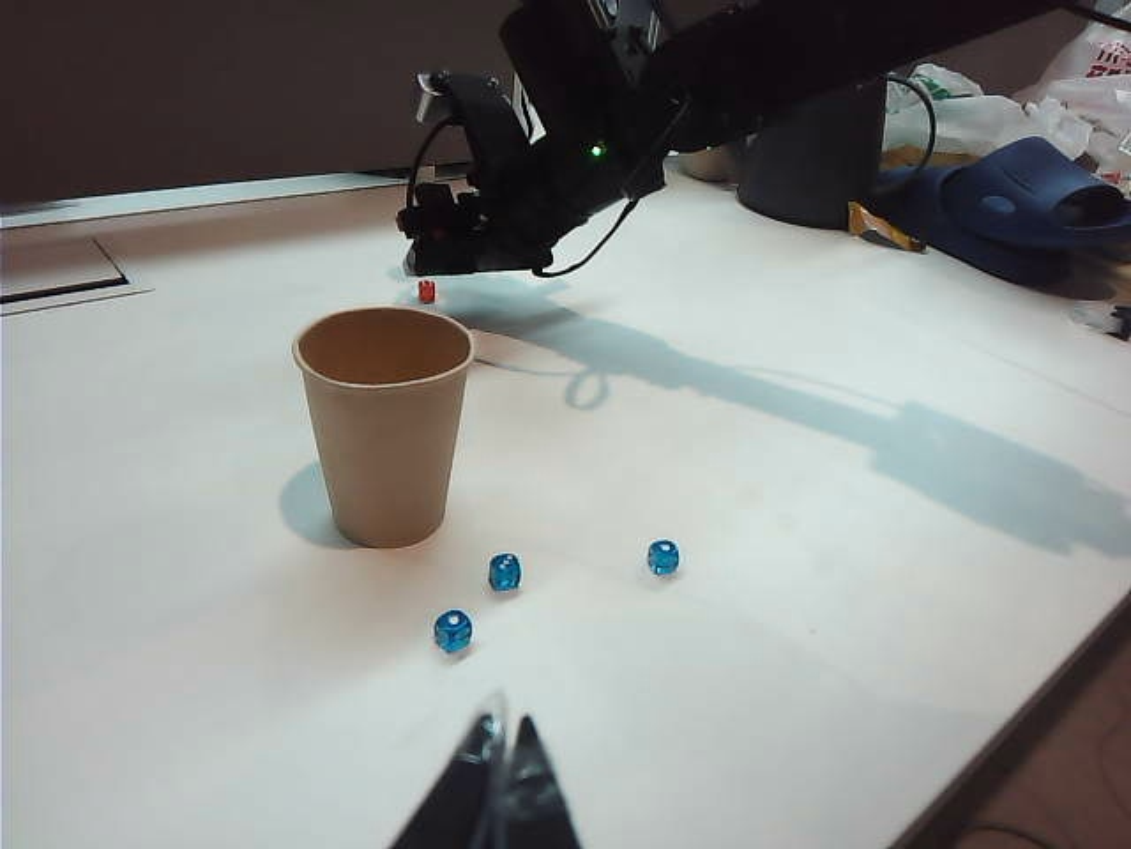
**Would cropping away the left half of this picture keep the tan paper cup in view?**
No.

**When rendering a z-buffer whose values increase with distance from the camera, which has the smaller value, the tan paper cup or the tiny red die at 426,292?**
The tan paper cup.

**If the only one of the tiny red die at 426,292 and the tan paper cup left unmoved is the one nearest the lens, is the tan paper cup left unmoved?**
Yes.

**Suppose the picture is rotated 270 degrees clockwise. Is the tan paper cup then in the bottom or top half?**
Bottom.

